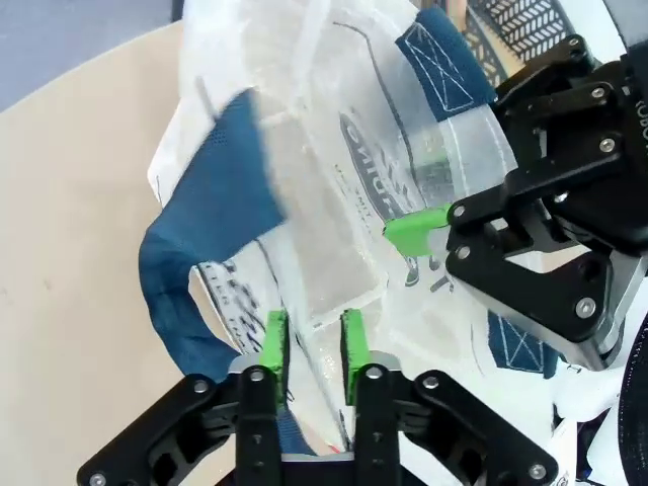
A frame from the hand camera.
Give me the range from the camera to the spot at pixel (355, 465). Round it.
3 inches
The spot at pixel (311, 467) — depth? Round it.
3 inches
Which is farther out, the spot at pixel (590, 101) or the spot at pixel (125, 96)?
the spot at pixel (125, 96)
camera to the spot at pixel (576, 304) distance pls
Round it.
3 inches
The spot at pixel (55, 81) vs the spot at pixel (625, 274): is the first one farther from the camera? Yes or no?
yes
